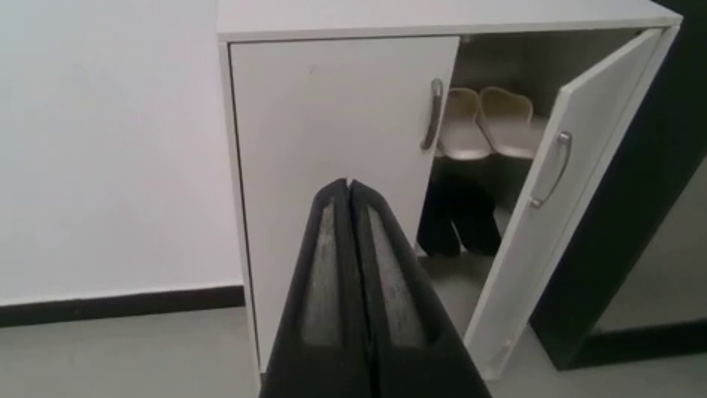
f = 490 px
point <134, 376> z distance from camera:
40.7 inches.
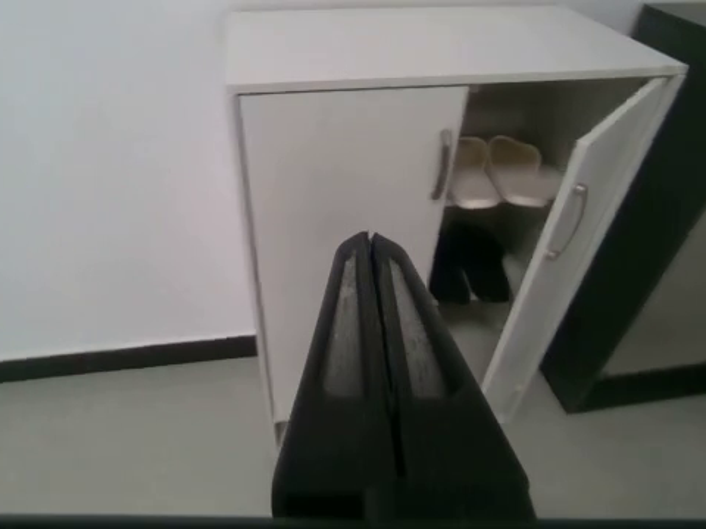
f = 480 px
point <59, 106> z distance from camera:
28.9 inches.
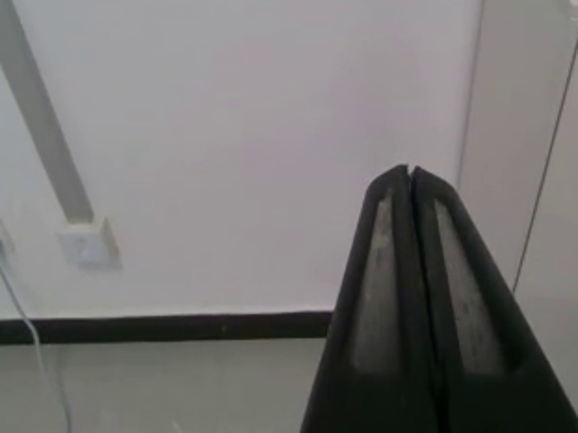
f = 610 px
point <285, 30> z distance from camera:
30.1 inches.
